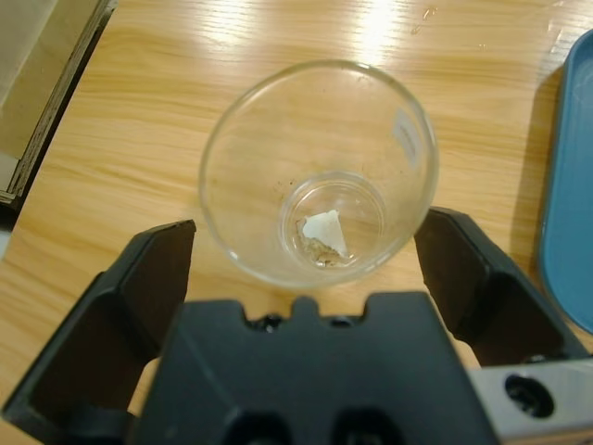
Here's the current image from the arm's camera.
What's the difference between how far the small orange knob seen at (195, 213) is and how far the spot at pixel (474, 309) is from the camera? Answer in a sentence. I don't see a small orange knob.
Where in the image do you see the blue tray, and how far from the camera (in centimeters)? (570, 185), 13.8cm
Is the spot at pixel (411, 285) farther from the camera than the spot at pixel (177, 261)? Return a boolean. True
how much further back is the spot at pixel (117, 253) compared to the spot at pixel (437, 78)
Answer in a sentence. Taking the spot at pixel (437, 78) as the reference, the spot at pixel (117, 253) is farther away by 2.7cm.
